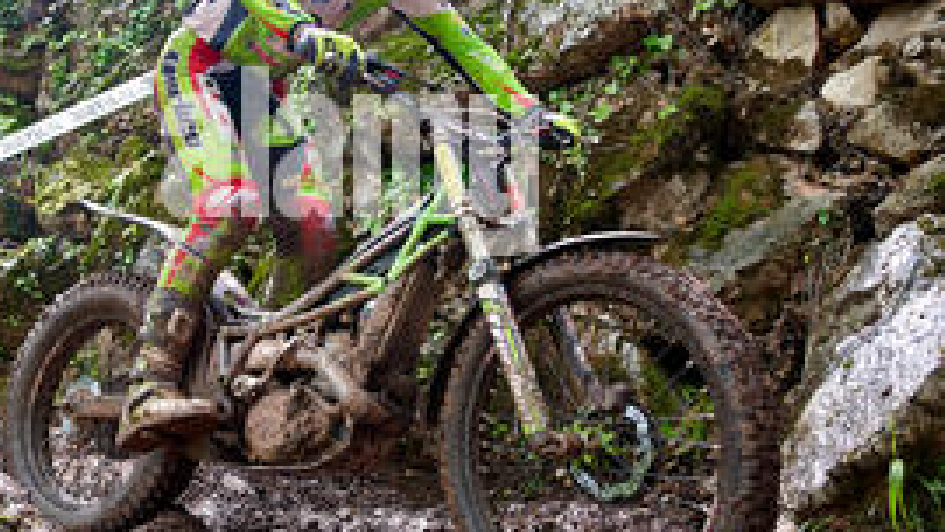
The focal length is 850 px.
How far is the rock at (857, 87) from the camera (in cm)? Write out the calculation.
Endpoints: (821, 98), (886, 66)
Actual size ≈ 30.1 cm
Size in pixels = √((886 - 821)² + (98 - 66)²) = 72 px
Depth = focal length × actual size / size in pixels = 850 × 30.1 / 72 = 355.3 cm
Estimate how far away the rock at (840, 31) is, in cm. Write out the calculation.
Endpoints: (836, 1), (836, 55)
Actual size ≈ 23.6 cm
Size in pixels = 55 - 1 = 54 px
Depth = focal length × actual size / size in pixels = 850 × 23.6 / 54 = 371.5 cm
